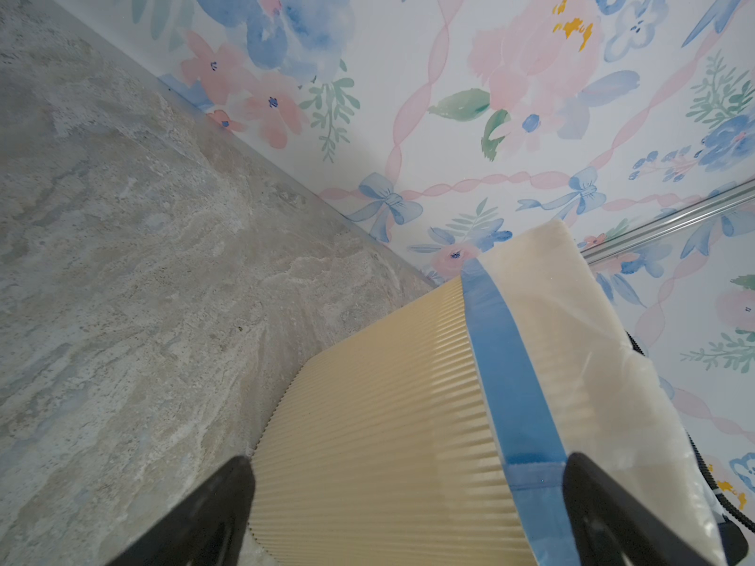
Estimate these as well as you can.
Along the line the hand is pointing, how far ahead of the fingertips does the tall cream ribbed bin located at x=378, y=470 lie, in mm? 65 millimeters
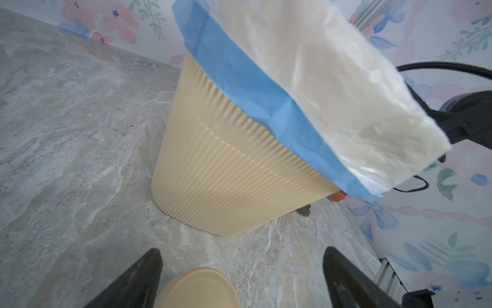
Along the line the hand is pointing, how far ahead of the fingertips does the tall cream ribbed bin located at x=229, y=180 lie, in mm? 90 millimeters
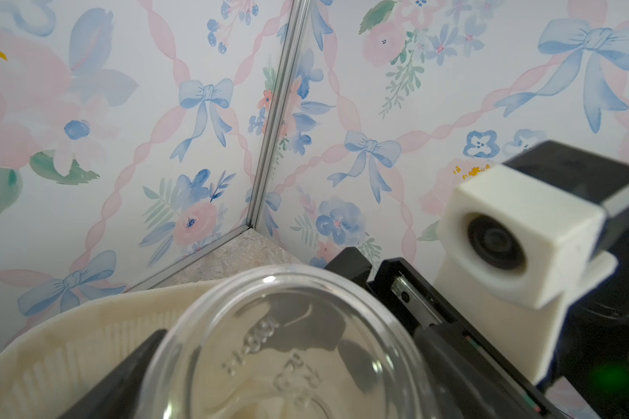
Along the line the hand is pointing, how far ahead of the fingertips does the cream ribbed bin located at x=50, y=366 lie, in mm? 45 millimeters
